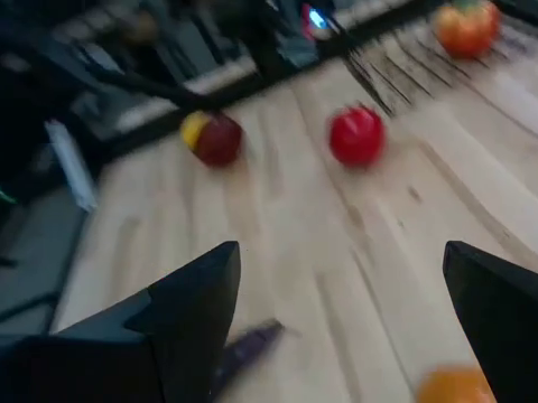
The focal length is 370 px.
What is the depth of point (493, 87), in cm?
45.3
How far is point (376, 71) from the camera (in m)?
0.57
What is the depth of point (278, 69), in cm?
64.3
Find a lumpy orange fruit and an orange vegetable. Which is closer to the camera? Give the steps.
Lumpy orange fruit: pixel (456, 385), depth ≈ 21.1 cm
Orange vegetable: pixel (466, 22), depth ≈ 46.9 cm
Compare the depths: 21.1 < 46.9
Closer to the camera: lumpy orange fruit
